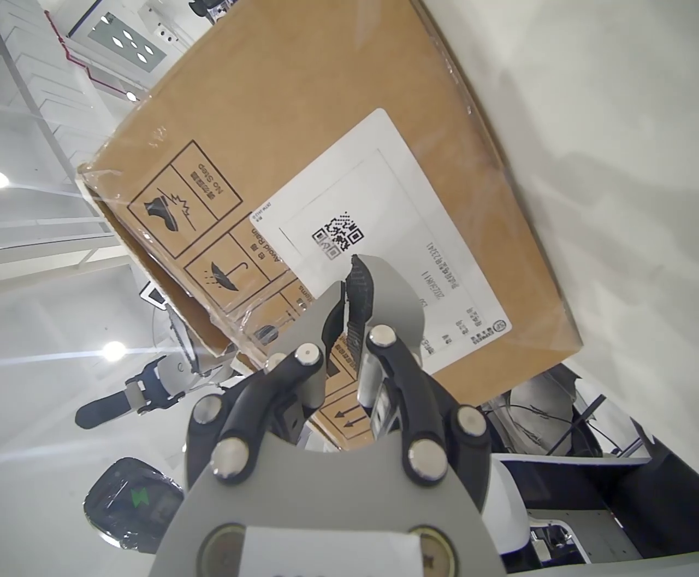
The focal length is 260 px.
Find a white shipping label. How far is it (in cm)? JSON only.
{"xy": [392, 219], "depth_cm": 12.6}
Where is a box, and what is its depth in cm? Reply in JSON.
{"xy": [306, 135], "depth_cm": 11.4}
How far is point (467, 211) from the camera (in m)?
0.122
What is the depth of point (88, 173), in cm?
12.1
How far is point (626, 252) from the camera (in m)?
0.071
